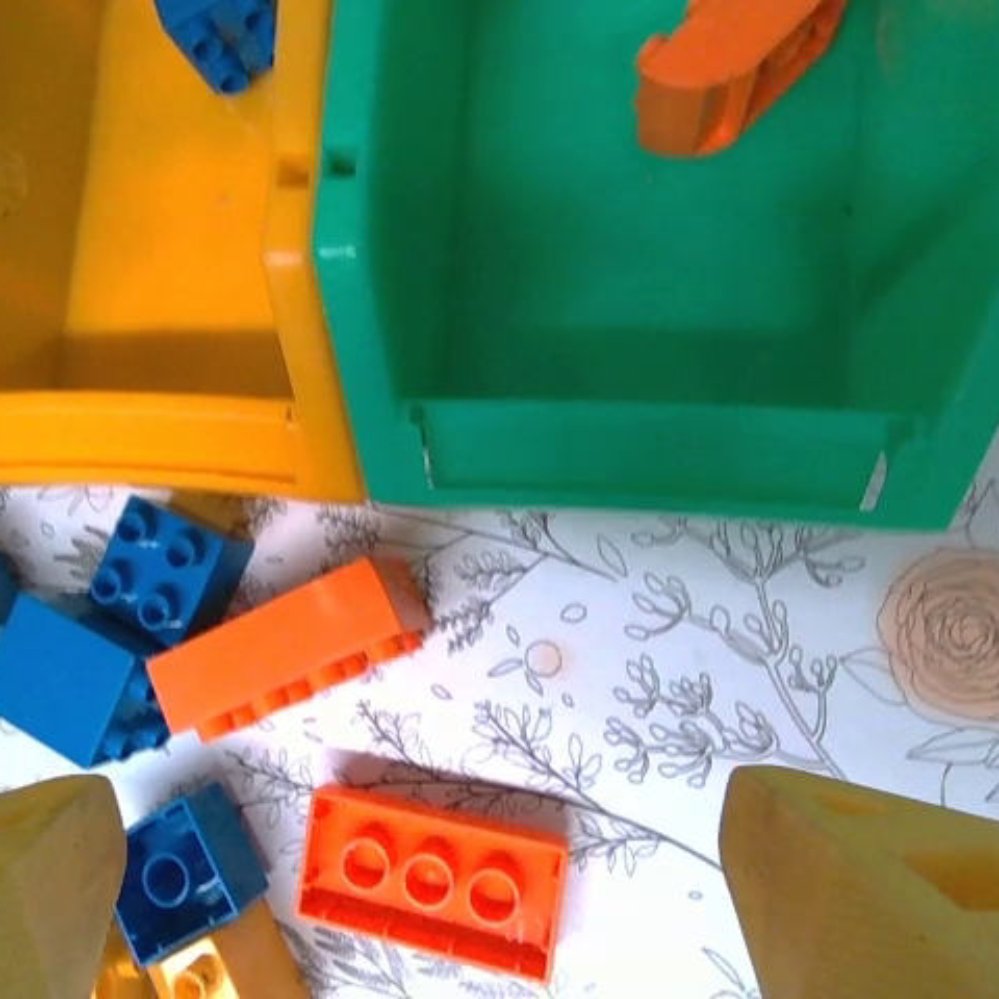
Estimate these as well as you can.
> Does the red-orange brick at pixel 438,854 stretch wider than 8 cm?
1) No 2) Yes
1
> Could you tell me how long the red-orange brick at pixel 438,854 is in the real world?
1) 10 cm 2) 3 cm 3) 4 cm 4) 6 cm
4
> How far is the longer orange brick at pixel 286,644 located from the red-orange brick at pixel 438,854?
1) 29 cm 2) 6 cm 3) 13 cm
2
